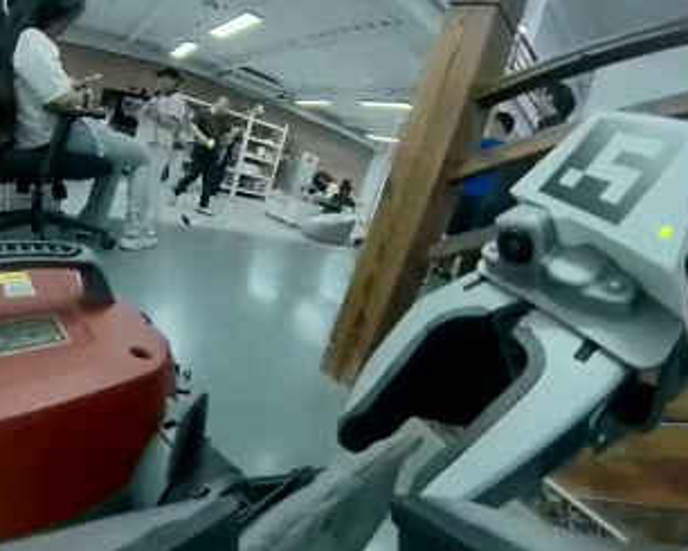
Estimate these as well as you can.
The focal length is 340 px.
Checking: how far is point (32, 349) from my camera right now? In inches, please. Just the number.
5.3
Which of point (547, 264) and point (219, 356) is the camera farther from?
point (219, 356)
what is distance of point (205, 34) to the camera
In inches, please. Just the number.
170.3
20 inches: is point (486, 111) farther than that from the camera?
yes
Depth estimate for point (5, 408), please. In inches, please. Just the number.
3.6
From where this photo was taken, how far away is point (250, 68)? In inches, please. Just the number.
198.7
Measure point (205, 34) to point (547, 264), straight line. In inches, please. Just the number.
229.9
